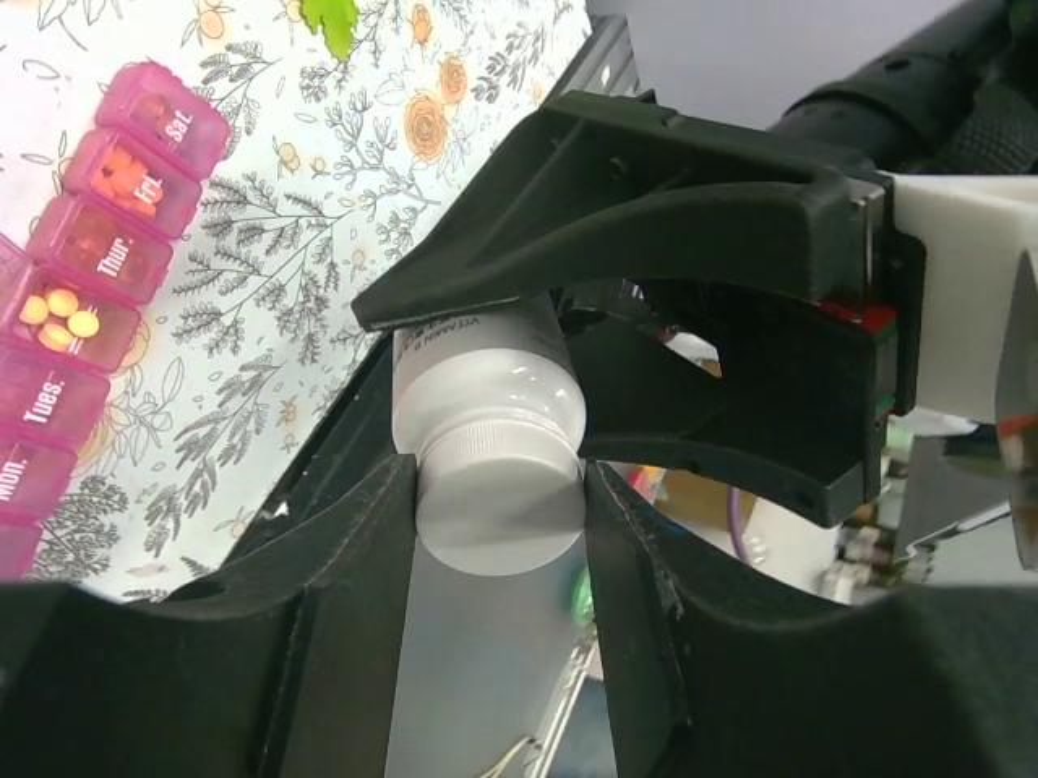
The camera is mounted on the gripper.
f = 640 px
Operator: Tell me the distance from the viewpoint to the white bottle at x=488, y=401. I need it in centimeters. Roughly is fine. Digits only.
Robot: 15
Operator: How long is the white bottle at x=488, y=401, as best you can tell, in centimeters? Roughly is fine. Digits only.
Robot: 6
